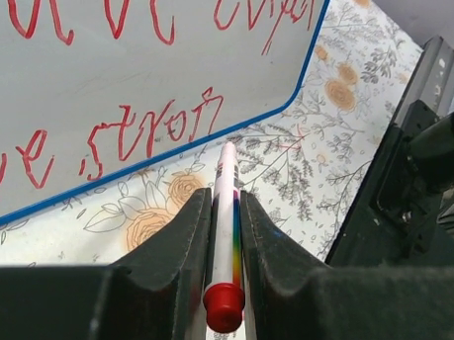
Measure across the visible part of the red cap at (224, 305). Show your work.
Real size ≈ 1.1 cm
Edge pixels: (224, 283), (224, 332)
Size in the image = 332 - 283 = 49 px
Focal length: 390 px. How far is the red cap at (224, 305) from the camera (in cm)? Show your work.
Depth = focal length × real size / size in the image = 390 × 1.1 / 49 = 8.8 cm
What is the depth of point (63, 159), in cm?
20.5
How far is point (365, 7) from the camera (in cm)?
53.5
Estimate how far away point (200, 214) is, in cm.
11.3
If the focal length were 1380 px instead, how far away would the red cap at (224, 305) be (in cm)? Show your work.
Depth = focal length × real size / size in the image = 1380 × 1.1 / 49 = 31.0 cm
